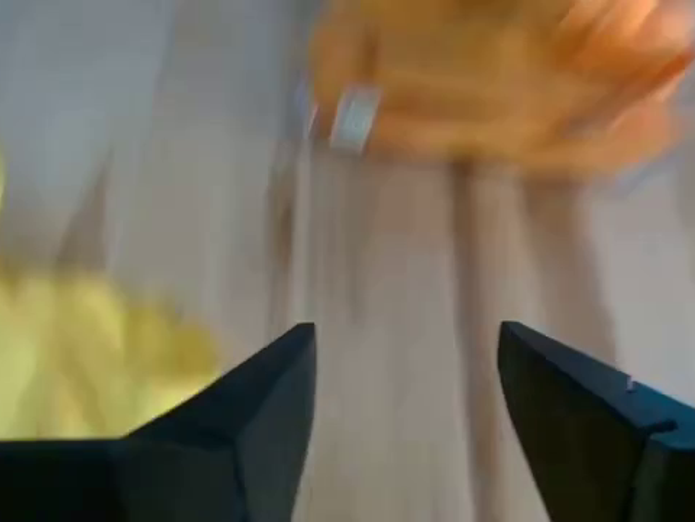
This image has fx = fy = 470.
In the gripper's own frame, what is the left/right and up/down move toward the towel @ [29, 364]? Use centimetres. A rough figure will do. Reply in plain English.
To center the towel @ [29, 364] on the tool axis, the gripper moves 15 cm to the left and 5 cm down.
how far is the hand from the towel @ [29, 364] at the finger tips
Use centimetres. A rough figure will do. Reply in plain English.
The fingertips are 18 cm from the towel @ [29, 364].
